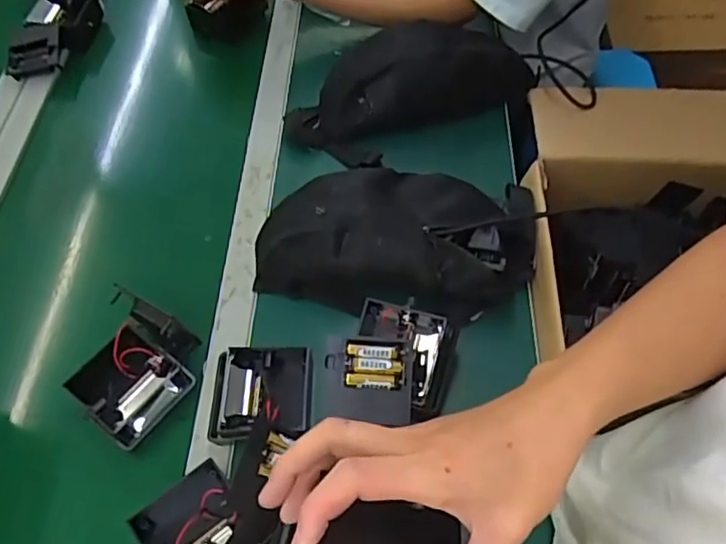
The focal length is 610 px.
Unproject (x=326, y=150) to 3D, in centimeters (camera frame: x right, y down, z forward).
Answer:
(-4.6, -15.4, 78.4)

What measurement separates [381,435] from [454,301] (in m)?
0.340

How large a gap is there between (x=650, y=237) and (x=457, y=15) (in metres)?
0.400

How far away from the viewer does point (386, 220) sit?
24.54 inches

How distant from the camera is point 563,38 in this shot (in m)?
0.935

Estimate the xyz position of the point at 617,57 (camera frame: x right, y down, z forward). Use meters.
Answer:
(0.530, -0.449, 1.276)

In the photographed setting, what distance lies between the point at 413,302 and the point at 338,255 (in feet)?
0.297

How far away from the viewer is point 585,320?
66.7cm

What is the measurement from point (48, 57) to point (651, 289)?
885 mm

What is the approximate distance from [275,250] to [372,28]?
446mm

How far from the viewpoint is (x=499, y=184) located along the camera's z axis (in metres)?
0.750

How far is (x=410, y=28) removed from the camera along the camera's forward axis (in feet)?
2.708

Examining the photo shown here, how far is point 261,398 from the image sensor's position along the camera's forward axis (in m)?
0.593

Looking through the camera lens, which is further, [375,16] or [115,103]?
[115,103]

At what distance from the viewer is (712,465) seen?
31.7 cm

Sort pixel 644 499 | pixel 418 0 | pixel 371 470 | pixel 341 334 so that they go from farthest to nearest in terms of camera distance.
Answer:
1. pixel 418 0
2. pixel 341 334
3. pixel 644 499
4. pixel 371 470

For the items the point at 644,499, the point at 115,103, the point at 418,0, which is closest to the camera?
the point at 644,499

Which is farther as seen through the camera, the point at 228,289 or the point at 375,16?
the point at 375,16

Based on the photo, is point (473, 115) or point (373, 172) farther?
point (473, 115)

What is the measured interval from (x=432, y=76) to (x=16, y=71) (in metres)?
0.609

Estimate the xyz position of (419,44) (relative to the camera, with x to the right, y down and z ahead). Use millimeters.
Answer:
(73, -292, 789)

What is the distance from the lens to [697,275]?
1.229 feet

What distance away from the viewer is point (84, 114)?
37.88 inches
